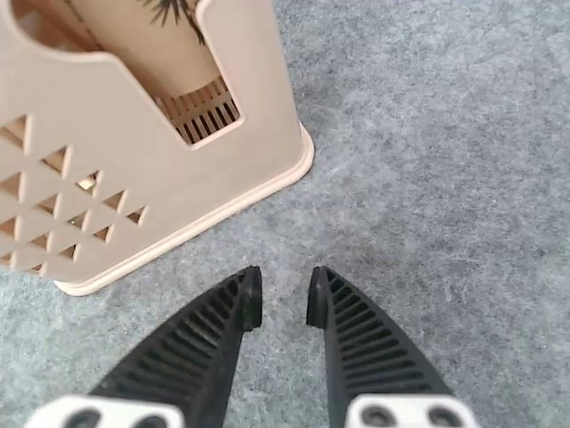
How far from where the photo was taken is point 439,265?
169 mm

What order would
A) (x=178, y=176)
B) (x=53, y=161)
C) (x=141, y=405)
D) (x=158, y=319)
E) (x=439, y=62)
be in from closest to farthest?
(x=141, y=405) → (x=53, y=161) → (x=178, y=176) → (x=158, y=319) → (x=439, y=62)

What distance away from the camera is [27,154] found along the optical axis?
0.12 m

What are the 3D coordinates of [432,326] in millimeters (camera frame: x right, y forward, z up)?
(55, 160, -45)

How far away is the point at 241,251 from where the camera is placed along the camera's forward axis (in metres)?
0.19

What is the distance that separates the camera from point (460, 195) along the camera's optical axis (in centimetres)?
17.8

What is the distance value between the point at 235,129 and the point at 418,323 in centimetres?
10.4

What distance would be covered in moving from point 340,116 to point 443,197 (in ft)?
0.22

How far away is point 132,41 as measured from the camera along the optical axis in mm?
111

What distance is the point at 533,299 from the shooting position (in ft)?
0.52

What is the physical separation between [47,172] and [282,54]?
84mm

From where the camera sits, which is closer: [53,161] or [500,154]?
[53,161]

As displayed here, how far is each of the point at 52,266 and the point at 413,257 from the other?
0.492ft

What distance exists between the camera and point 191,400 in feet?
0.26

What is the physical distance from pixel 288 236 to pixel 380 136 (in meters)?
0.07

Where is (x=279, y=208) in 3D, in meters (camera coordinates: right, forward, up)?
(-0.007, 0.192, 0.003)

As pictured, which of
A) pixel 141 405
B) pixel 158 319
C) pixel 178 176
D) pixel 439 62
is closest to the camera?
pixel 141 405

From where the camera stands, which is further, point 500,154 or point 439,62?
point 439,62

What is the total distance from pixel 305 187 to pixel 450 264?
0.07m

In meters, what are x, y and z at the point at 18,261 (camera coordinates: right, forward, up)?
(-0.103, 0.151, -0.018)

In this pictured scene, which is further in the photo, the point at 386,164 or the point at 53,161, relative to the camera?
the point at 386,164

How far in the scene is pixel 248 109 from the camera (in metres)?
0.14

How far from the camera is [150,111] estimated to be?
12.4 cm
